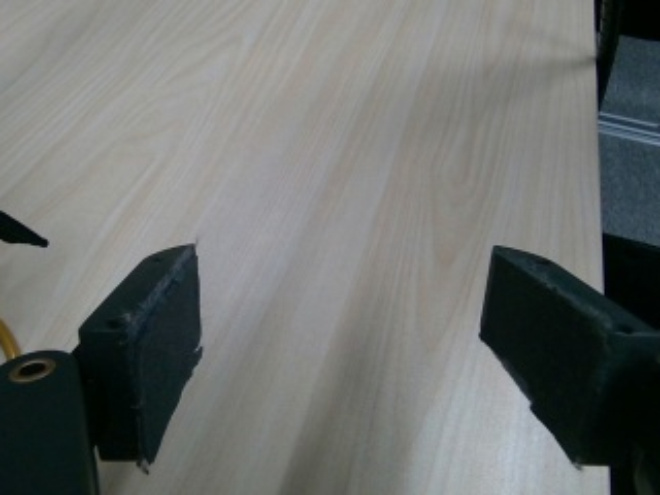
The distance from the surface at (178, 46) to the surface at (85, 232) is 161 millimetres.
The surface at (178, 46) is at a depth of 302 millimetres.
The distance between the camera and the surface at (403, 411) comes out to 169 millimetres.
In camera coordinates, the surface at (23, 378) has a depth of 64 millimetres.
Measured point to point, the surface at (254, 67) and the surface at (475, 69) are 144 millimetres apart.
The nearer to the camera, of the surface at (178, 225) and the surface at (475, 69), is the surface at (178, 225).
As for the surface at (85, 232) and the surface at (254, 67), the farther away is the surface at (254, 67).
